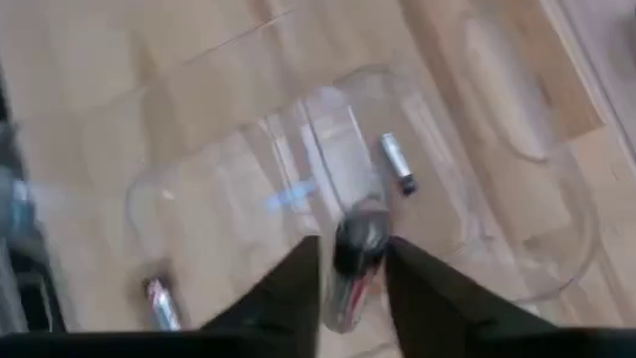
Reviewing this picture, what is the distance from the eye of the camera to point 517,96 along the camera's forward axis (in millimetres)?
256

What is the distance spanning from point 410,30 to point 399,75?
0.111 feet

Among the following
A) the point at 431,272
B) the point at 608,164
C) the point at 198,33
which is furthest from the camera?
the point at 198,33

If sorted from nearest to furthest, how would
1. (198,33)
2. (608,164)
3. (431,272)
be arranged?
(431,272) → (608,164) → (198,33)

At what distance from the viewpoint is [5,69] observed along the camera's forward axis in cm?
32.1

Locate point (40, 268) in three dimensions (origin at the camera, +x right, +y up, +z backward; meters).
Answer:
(-0.213, -0.069, -0.292)

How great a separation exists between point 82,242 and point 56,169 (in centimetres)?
6.3

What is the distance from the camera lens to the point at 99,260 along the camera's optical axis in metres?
0.29

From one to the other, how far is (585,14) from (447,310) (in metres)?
0.28

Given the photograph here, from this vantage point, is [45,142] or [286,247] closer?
[286,247]

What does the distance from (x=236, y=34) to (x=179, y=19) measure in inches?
1.95

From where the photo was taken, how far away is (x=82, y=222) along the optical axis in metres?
0.29

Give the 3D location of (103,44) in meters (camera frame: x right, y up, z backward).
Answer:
(-0.172, 0.108, -0.309)

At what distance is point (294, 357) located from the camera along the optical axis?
0.188 ft

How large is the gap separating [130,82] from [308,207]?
17.3cm

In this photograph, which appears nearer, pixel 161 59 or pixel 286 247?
pixel 286 247

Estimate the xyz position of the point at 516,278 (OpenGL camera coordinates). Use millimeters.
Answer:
(127, -63, -241)

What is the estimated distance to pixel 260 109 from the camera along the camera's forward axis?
0.28 metres

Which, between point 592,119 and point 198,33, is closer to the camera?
point 592,119

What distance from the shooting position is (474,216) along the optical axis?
0.821 ft

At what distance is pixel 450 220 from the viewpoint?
25.2 centimetres

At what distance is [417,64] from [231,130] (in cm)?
14.0

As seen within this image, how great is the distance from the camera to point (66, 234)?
0.961 feet
